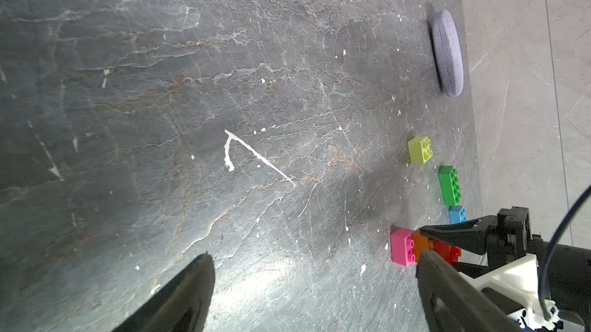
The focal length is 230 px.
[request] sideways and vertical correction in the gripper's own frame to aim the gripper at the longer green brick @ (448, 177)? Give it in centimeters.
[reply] 24.4 centimeters right / 16.4 centimeters down
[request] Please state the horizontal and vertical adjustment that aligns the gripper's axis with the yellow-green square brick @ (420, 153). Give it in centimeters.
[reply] 15.2 centimeters right / 8.1 centimeters down
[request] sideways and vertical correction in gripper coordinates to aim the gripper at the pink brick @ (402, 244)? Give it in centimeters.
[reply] 10.4 centimeters right / 14.4 centimeters down
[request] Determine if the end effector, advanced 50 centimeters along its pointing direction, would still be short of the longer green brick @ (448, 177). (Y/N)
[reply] N
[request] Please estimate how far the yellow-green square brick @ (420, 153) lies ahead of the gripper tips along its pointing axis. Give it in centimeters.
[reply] ~22.6 centimeters
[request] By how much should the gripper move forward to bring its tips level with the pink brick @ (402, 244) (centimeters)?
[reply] ~13.0 centimeters
